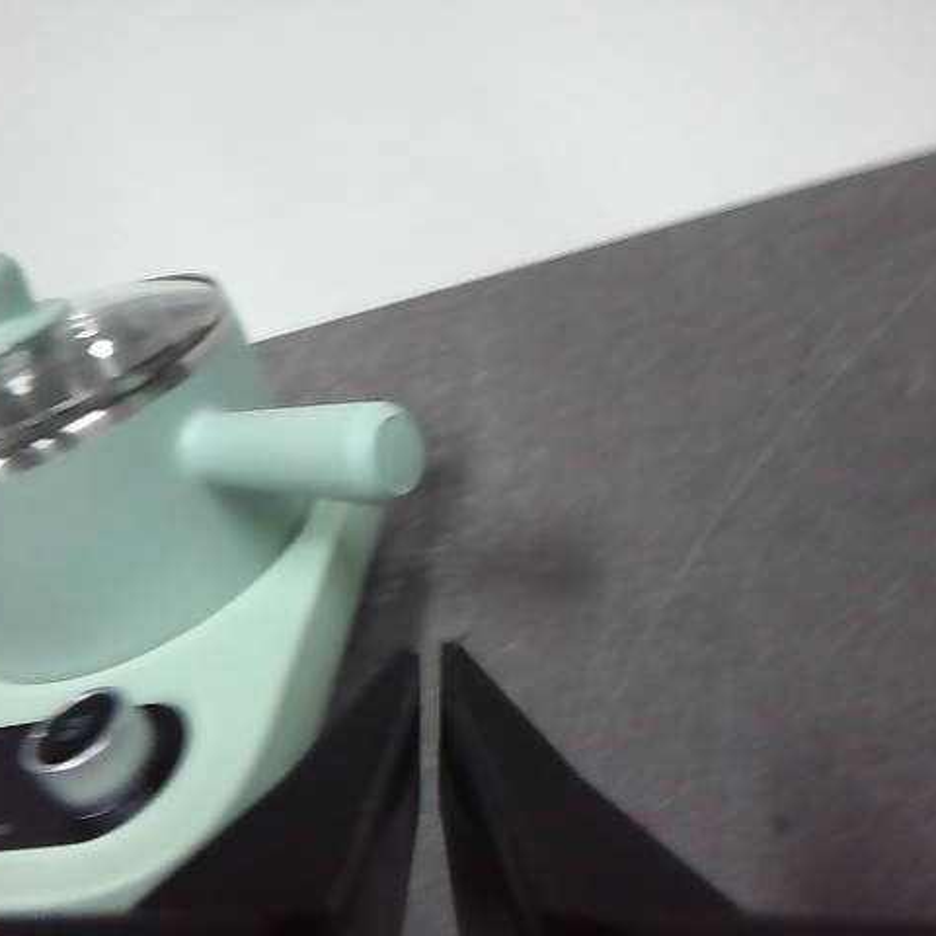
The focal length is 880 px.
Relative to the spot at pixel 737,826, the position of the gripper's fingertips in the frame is higher.
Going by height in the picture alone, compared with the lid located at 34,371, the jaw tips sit lower.
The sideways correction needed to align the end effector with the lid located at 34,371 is 140 millimeters left.
